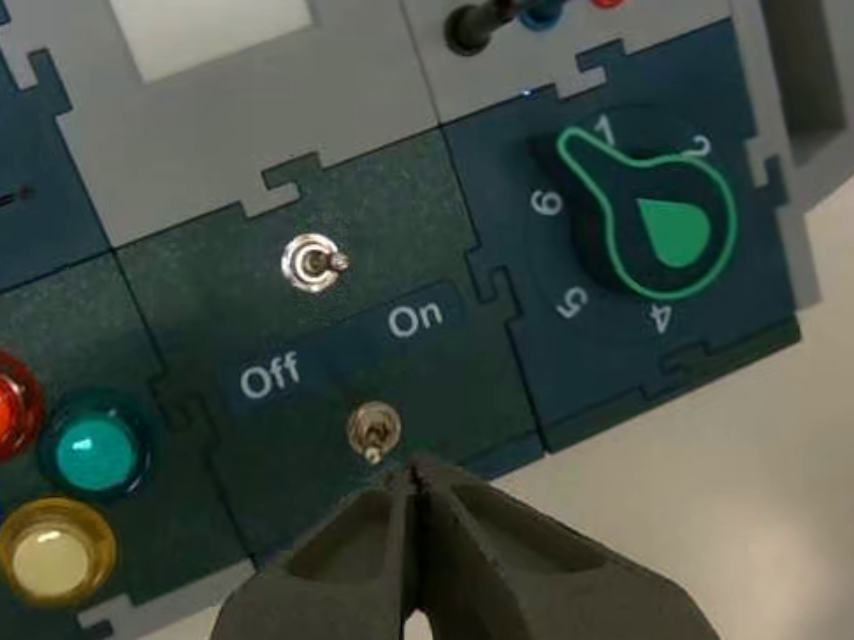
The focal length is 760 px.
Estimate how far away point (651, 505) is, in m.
0.355
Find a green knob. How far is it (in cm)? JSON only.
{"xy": [654, 220], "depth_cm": 21.7}
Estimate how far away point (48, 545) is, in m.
0.212
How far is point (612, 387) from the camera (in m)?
0.247
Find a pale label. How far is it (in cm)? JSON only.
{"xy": [209, 6], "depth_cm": 20.3}
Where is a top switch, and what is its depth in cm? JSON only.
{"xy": [315, 261], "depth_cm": 22.0}
